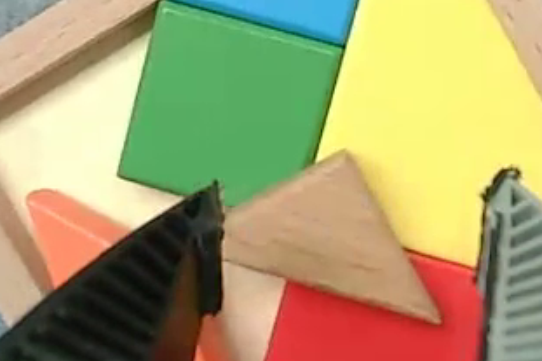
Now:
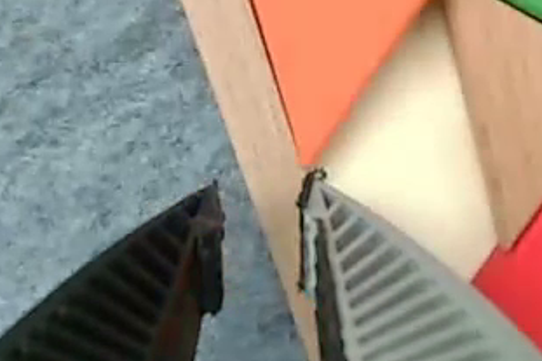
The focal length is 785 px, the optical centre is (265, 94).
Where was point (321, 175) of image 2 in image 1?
out of view
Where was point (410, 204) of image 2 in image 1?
out of view
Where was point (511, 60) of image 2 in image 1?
hidden
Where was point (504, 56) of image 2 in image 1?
hidden
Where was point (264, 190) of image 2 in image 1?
out of view
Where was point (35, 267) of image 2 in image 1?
out of view
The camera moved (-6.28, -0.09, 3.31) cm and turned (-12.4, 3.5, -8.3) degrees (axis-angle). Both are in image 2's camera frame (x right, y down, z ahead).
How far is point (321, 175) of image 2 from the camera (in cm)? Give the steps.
Same point in image 1: out of view, so can't triangulate
Depth by eye ~ 13.2 cm
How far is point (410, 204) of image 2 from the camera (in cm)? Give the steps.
Same point in image 1: out of view, so can't triangulate
Depth by eye ~ 13.5 cm
